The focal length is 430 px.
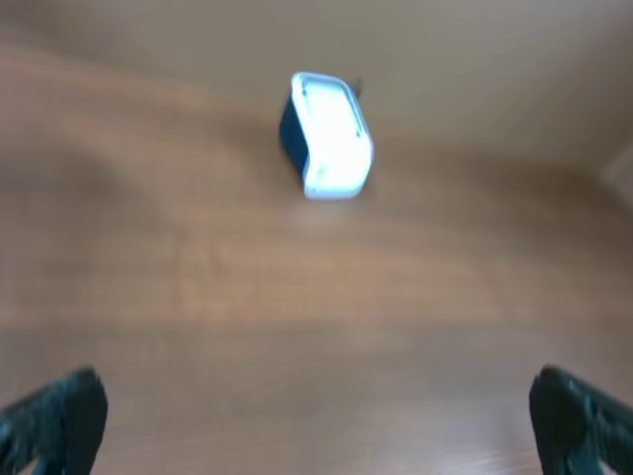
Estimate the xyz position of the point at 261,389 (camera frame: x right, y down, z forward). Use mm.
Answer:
(-41, 115, 324)

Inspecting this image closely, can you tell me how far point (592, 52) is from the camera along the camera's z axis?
2.397 feet

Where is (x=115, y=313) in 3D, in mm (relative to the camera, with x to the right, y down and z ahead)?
(-152, 57, 324)

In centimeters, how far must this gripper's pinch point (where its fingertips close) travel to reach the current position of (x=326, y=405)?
25.8

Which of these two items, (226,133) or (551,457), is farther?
(226,133)

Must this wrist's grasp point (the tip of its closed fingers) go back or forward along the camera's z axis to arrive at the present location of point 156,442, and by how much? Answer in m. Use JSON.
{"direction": "forward", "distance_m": 0.178}

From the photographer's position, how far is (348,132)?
515mm

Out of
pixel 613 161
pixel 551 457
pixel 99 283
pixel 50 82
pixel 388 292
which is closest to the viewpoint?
pixel 551 457

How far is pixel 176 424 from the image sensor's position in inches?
11.22

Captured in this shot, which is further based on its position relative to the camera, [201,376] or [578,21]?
[578,21]

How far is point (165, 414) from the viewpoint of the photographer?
28.7 centimetres

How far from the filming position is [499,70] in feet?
2.340

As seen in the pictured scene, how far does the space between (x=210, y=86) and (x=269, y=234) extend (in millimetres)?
284

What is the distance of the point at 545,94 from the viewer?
2.546 ft

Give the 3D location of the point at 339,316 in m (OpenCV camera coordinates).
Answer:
(0.022, 0.074, 0.402)

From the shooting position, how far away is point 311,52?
608mm

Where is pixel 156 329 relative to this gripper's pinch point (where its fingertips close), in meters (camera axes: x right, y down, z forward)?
(-0.122, 0.036, 0.231)

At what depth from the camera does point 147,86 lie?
551mm

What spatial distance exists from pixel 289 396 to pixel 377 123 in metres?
0.527

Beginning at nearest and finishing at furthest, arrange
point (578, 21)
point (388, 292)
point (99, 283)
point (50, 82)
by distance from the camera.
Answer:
1. point (99, 283)
2. point (388, 292)
3. point (50, 82)
4. point (578, 21)

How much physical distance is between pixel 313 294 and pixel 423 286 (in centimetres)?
14.0

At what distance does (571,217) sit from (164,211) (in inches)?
27.84

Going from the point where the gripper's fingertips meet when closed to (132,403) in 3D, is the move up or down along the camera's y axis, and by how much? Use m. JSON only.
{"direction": "down", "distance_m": 0.076}

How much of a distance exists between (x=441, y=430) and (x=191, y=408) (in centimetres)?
20.5

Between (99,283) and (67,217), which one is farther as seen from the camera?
(67,217)

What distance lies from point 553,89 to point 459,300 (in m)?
0.523

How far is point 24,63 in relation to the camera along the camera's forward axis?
49.0cm
